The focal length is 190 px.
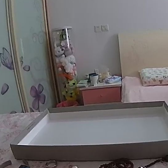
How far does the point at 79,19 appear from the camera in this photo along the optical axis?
236.7cm

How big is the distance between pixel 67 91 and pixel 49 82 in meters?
0.27

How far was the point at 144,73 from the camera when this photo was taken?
1.99 metres

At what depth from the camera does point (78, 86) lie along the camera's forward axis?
85.28 inches

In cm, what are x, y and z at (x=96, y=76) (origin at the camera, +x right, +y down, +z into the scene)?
(14.0, -9.1, 224.0)

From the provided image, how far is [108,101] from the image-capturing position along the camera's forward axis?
2136 mm

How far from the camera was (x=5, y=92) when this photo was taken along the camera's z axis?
152.9 centimetres

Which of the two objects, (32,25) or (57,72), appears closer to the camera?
(32,25)

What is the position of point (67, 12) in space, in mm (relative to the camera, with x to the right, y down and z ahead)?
(-230, -939, 2375)

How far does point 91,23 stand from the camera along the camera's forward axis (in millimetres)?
2347

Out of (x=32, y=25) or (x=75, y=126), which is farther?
(x=32, y=25)

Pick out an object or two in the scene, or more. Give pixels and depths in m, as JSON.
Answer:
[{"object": "shallow grey box", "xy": [98, 151], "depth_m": 0.303}, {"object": "pink nightstand", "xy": [100, 93], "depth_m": 2.136}]

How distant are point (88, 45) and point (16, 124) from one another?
6.490 feet

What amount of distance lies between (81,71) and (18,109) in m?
1.07

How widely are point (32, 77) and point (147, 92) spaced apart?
1167mm

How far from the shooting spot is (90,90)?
7.065 feet

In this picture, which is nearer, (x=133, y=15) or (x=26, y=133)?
(x=26, y=133)

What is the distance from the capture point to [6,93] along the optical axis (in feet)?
5.01
